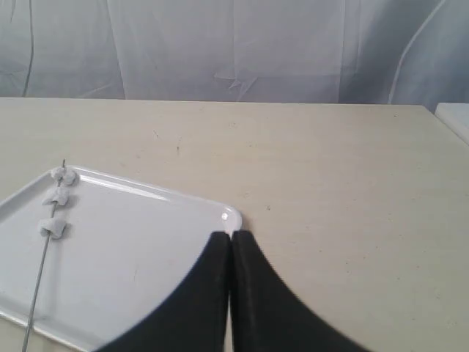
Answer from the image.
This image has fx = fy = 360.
Suppose someone nudged the skewer at <37, 287> farther from the gripper. In the camera's view, would it shift right or left? Left.
Which border of the image, right or left, is farther from the skewer at <37, 287>? Right.
If this photo were rotated a quarter turn clockwise, which part would the tray at <132, 248> end up in, bottom or top? Top.
